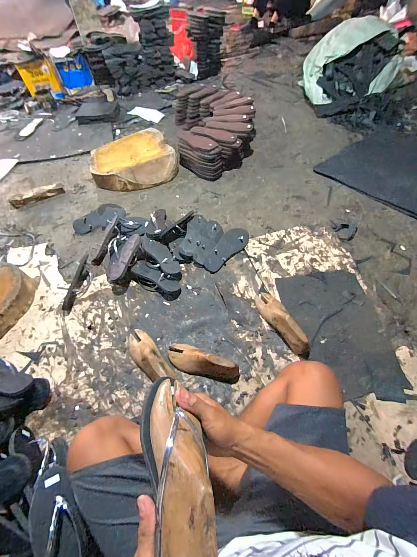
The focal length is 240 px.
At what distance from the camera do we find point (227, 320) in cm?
87.0

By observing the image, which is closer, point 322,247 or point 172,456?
point 172,456

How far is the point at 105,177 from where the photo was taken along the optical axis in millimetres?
1263

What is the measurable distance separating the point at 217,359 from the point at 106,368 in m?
0.360

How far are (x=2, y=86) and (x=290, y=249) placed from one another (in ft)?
8.263

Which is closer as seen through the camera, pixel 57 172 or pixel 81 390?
pixel 81 390

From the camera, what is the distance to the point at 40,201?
1.286m

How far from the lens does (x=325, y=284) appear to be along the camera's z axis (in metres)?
0.907

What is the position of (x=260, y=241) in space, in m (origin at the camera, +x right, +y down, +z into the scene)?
(0.227, -0.162, 1.061)

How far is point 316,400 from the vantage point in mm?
536

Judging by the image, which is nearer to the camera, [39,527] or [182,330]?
[39,527]

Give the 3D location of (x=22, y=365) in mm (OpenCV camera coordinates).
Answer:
(-605, 283, 796)

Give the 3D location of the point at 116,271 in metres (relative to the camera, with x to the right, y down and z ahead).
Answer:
(-0.346, -0.028, 0.923)

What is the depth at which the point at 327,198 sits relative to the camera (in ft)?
3.848

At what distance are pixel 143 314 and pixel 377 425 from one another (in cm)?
78.9

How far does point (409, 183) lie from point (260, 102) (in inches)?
42.91

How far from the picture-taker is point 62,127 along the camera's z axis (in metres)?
1.625

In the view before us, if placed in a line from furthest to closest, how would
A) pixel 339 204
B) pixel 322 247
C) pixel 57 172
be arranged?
pixel 57 172 → pixel 339 204 → pixel 322 247

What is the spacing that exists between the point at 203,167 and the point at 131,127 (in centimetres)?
77.5

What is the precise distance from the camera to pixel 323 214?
1123mm

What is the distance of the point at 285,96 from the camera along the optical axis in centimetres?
170.2

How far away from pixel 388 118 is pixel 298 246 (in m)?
1.201

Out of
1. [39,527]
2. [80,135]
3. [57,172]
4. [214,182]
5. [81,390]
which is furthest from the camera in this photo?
[80,135]
